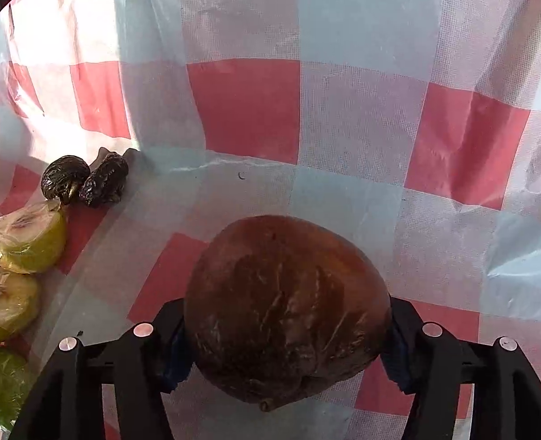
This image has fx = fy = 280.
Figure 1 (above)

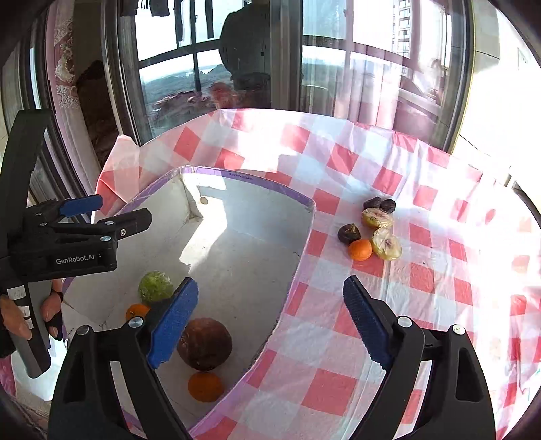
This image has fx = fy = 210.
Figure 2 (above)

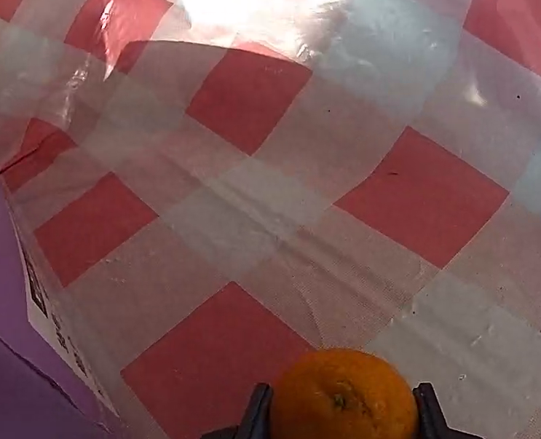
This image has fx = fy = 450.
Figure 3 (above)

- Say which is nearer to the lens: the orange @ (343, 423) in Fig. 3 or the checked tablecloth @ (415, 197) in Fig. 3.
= orange
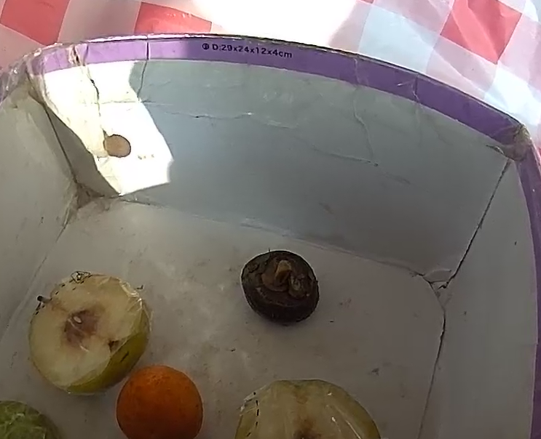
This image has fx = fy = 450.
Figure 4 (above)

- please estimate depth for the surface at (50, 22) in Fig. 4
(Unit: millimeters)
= 263
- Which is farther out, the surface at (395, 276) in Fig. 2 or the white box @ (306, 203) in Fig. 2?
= surface at (395, 276) in Fig. 2
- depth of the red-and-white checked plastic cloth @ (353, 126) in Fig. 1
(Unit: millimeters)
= 119
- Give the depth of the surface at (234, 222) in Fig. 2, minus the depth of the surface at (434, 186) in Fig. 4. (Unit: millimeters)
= 165
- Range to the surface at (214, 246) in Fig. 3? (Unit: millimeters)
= 185
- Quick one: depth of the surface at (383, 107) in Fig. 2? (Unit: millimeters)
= 522
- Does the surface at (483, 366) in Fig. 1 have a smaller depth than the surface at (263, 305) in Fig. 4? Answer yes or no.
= Yes.
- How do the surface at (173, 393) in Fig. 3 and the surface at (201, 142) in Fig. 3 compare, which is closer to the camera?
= surface at (173, 393) in Fig. 3
